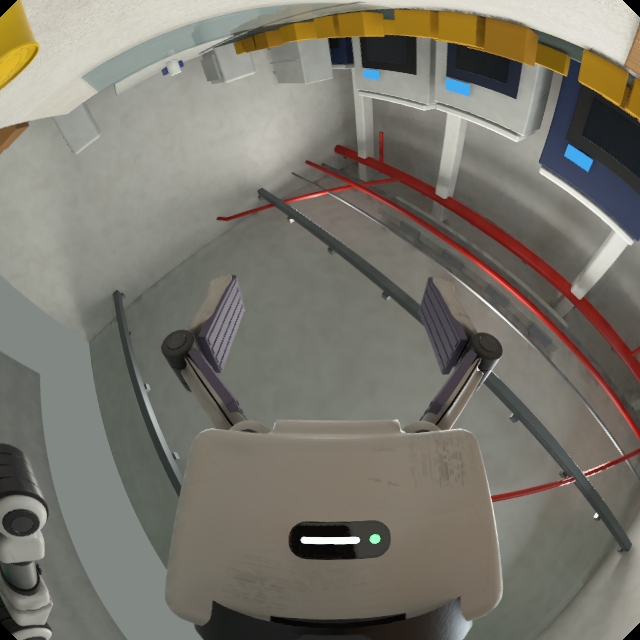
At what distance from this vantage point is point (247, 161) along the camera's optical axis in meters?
5.220

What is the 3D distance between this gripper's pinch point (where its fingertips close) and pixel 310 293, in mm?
4780

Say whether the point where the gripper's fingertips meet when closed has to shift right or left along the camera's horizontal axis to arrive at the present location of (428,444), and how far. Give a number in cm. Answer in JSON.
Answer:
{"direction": "right", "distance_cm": 1.8}

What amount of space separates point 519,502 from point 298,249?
6279 millimetres

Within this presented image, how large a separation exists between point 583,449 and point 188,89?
9725 millimetres

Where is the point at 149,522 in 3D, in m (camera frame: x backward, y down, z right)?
(-3.016, 3.573, -3.009)

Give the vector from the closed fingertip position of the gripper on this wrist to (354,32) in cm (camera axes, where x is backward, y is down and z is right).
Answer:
(-82.3, -181.5, 21.3)

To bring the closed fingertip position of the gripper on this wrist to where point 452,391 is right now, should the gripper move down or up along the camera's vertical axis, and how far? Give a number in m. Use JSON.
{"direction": "down", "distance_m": 0.037}

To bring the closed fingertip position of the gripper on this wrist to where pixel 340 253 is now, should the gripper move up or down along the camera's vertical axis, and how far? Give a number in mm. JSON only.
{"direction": "up", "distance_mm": 1166}

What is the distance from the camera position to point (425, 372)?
12.693 feet

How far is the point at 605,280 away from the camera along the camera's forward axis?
3.084m

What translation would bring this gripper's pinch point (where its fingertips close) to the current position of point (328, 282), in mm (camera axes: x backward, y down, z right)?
(-4824, -692, 153)

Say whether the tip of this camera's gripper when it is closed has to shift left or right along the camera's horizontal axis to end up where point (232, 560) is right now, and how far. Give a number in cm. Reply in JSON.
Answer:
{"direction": "left", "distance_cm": 2.3}

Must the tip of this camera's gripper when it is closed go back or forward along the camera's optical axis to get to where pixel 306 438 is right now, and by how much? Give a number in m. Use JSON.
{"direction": "back", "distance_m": 0.080}

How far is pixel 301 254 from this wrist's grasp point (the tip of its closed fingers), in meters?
5.467

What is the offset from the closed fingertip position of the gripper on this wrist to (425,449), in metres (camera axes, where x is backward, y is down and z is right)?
(0.085, 0.043, 0.017)

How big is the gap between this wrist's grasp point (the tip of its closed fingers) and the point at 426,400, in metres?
4.053

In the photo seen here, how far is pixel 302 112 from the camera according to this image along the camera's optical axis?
5.022m

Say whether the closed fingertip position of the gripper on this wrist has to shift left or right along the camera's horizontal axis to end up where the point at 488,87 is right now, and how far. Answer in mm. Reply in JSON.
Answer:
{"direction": "right", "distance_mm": 2023}

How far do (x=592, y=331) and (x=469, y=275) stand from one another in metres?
3.353
